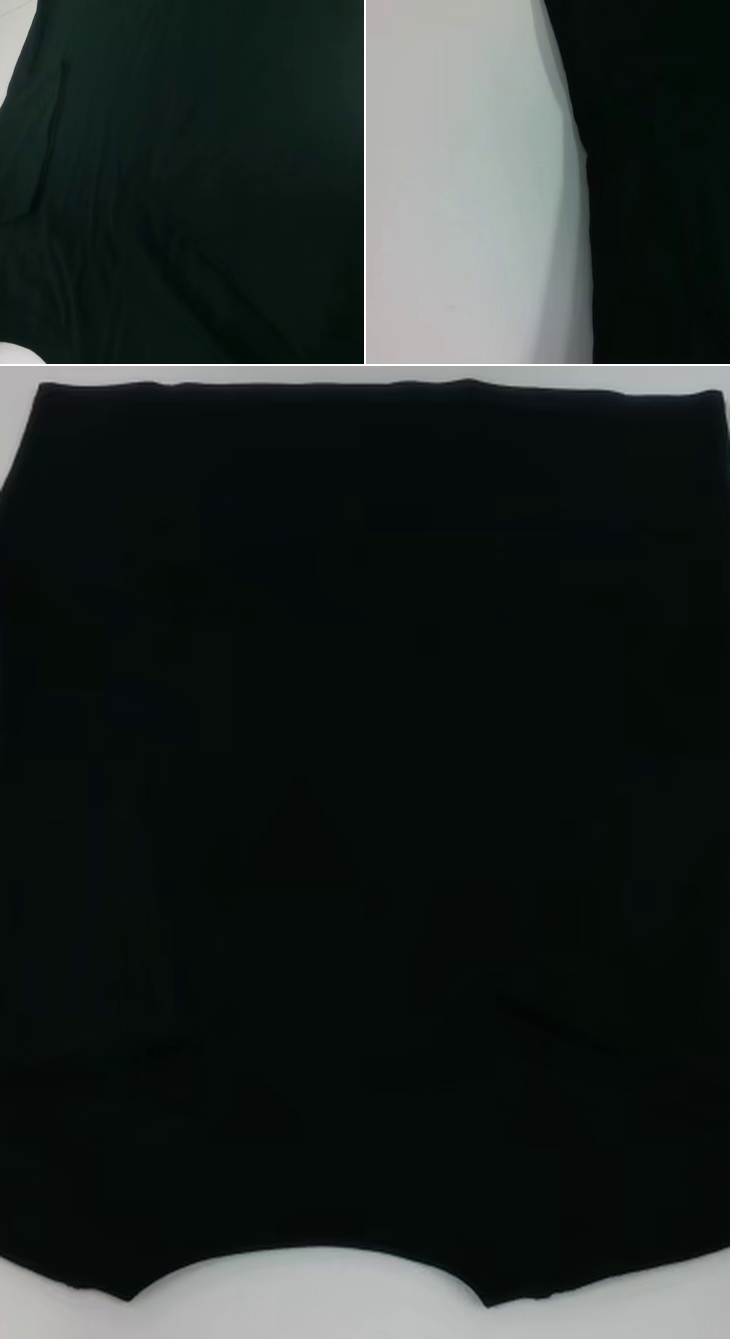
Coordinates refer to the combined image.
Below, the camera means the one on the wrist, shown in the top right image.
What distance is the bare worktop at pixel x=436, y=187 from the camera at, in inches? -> It's roughly 8.8 inches from the lens.
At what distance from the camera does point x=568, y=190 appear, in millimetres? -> Looks like 254 millimetres.
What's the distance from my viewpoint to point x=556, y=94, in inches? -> It's about 11.0 inches away.
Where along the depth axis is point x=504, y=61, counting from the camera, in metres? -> Looks like 0.274 metres.
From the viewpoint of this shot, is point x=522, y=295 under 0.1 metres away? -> No
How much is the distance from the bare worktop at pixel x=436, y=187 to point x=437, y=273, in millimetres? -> They're about 40 millimetres apart.
